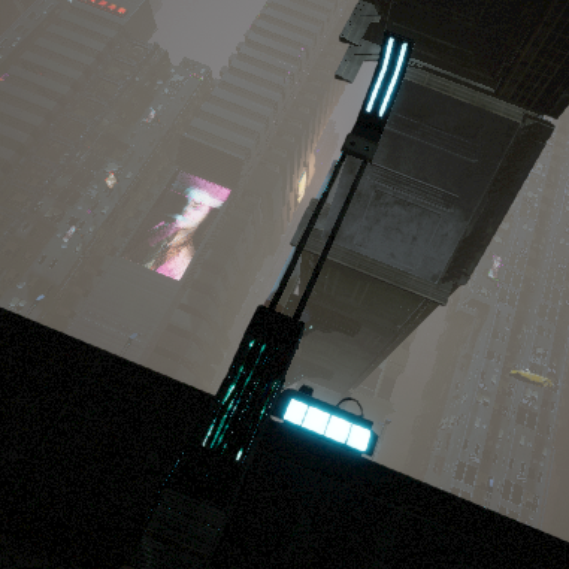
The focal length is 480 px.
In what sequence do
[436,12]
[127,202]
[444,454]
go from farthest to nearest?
[127,202] → [444,454] → [436,12]

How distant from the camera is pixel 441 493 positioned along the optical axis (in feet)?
18.8

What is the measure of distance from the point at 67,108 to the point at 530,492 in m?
80.0

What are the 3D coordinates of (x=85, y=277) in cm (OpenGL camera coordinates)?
(-2505, 124, -6611)

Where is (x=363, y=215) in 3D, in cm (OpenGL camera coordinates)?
(257, 221, -1501)

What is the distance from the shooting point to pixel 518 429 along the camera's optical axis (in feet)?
193

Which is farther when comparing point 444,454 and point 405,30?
point 444,454

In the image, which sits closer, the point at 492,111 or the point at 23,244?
the point at 492,111

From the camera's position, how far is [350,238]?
51.4ft

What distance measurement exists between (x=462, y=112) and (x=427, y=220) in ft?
11.3

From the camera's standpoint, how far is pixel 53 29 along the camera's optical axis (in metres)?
73.9

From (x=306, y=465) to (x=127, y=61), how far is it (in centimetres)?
8403

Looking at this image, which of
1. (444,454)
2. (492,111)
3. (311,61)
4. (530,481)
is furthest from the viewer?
(311,61)

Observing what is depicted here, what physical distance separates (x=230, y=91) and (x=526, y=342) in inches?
2175

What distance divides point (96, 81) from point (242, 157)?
2665 centimetres

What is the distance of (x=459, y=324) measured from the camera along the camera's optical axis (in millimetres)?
77060

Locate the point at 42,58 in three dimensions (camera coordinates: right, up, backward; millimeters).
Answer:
(-34334, 32681, -72123)

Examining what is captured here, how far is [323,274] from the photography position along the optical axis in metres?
18.5

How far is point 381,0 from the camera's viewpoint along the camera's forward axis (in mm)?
10489

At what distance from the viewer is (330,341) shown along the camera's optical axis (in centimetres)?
2771

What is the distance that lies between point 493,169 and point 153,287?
54341 millimetres

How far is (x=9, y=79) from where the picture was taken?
234ft
